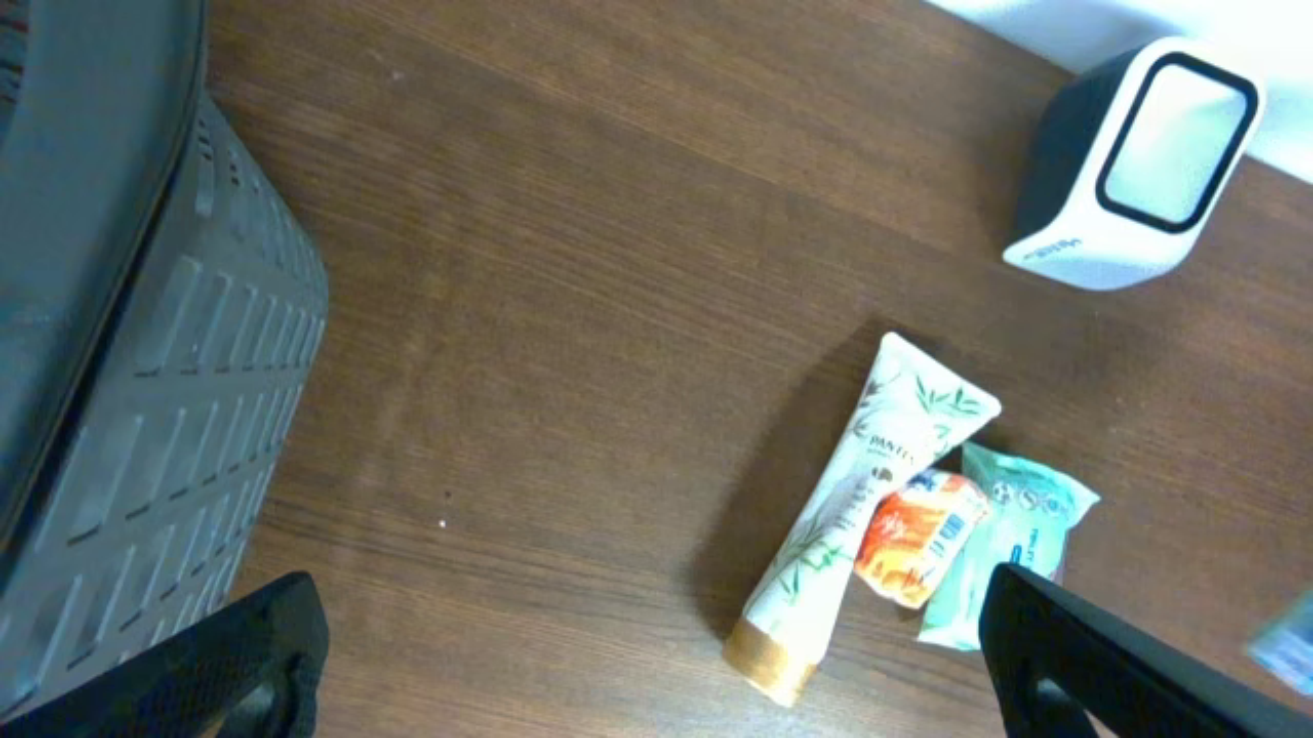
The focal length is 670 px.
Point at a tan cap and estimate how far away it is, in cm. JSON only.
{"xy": [776, 673], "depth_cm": 35.1}
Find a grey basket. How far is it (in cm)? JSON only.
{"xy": [130, 546], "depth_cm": 16.5}
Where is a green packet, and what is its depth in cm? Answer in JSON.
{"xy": [1041, 501], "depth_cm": 38.2}
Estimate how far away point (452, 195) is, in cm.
36.4
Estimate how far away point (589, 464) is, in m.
0.377
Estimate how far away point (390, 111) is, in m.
0.358
